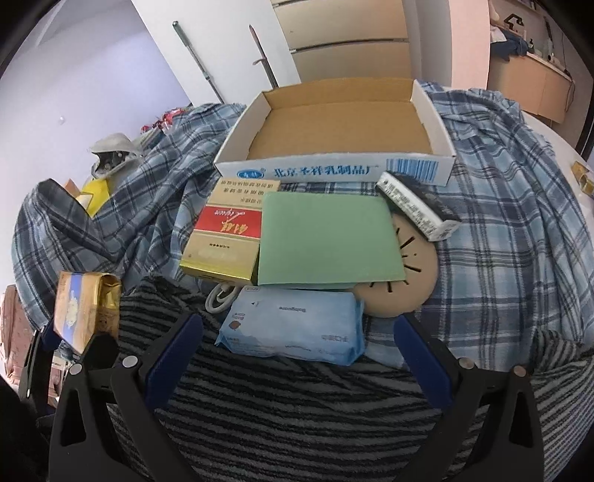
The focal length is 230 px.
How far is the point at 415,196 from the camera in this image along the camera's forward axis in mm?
143

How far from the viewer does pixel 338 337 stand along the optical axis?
0.108 metres

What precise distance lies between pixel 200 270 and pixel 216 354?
0.195 feet

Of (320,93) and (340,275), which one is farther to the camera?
(320,93)

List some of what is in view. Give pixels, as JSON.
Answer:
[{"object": "white cable", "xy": [221, 297]}]

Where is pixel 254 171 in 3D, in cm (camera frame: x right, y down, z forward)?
(-4.2, -7.8, 22.3)

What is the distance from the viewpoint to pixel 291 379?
0.391 ft

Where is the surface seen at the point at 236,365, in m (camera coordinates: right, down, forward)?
(-0.039, 0.077, 0.132)

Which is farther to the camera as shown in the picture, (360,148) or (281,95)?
(281,95)

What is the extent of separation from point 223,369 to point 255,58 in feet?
5.455

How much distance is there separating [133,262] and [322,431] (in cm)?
25.6

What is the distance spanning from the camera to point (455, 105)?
22.4 centimetres

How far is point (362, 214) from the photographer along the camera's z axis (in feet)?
0.528

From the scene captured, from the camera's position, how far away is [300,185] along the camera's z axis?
0.228 metres

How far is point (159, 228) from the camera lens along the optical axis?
0.784ft

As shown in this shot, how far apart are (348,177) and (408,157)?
63 millimetres

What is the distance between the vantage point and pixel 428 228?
13.6 centimetres

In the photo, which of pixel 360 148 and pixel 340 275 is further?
pixel 360 148
